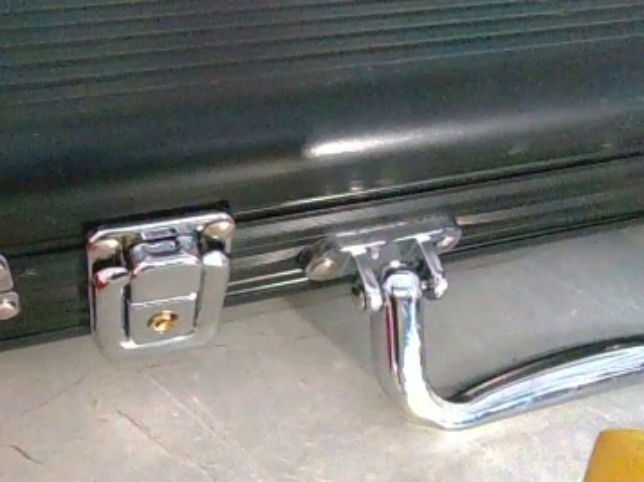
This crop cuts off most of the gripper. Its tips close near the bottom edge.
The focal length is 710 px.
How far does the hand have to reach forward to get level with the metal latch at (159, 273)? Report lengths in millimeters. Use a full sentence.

In the gripper's forward direction, the gap from the tips to the metal latch at (159, 273) measures 42 mm.

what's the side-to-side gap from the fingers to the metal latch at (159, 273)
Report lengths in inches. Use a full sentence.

Laterally, the metal latch at (159, 273) lies away from the gripper tips by 0.5 in to the left.

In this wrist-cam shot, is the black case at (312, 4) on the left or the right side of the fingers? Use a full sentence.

Measured against the claw, the black case at (312, 4) lies right.

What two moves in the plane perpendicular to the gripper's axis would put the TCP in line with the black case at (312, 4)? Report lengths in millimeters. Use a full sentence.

To line the gripper up with the black case at (312, 4) in its own frame, it should move 17 mm to the right and 46 mm up.

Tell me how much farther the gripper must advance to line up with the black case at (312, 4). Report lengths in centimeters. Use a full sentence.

Only counting the approach direction, the black case at (312, 4) is forward of the fingertip plane by 7.5 cm.

